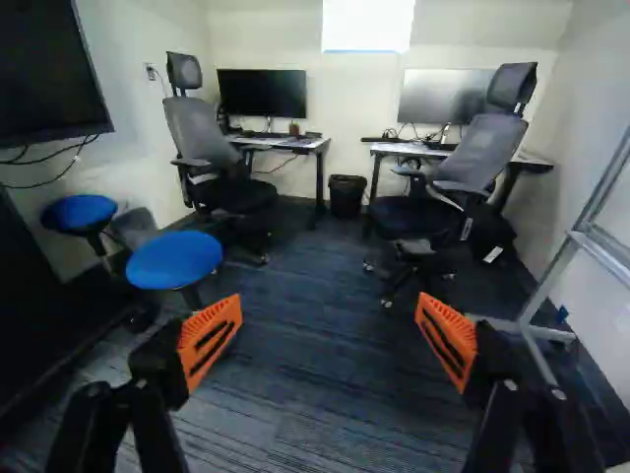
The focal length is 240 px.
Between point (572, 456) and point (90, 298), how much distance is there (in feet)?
5.748

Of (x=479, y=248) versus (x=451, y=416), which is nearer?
(x=451, y=416)

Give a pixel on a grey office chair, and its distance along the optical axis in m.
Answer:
(201,134), 1.515 m

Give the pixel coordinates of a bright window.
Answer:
(366, 25)

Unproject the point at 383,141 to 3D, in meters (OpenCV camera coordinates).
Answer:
(0.532, -0.941, 2.079)

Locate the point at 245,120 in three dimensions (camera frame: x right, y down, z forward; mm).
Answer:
(-816, -1324, 2444)

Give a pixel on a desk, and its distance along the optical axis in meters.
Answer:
(282, 143), 1.974 meters

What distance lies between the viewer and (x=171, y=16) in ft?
5.709

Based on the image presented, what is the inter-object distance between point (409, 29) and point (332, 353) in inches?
92.22

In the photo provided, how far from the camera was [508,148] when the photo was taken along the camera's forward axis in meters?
1.031

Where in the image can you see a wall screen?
(50,68)

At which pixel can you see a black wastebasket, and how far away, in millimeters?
(346,197), 2303 millimeters

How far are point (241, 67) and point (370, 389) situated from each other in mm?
2776

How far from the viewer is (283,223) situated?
2323mm

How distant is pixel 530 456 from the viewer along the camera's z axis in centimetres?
80.2

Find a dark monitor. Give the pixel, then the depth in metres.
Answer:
(263, 94), 2.072 metres

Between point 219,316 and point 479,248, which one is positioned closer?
point 219,316

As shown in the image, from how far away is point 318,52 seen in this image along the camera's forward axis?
198.3cm

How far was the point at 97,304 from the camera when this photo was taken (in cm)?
117.9

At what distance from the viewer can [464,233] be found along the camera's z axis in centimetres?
113.0

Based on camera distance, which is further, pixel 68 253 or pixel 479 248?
pixel 479 248

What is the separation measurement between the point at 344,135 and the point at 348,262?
129.5 cm

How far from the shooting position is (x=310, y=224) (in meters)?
2.303
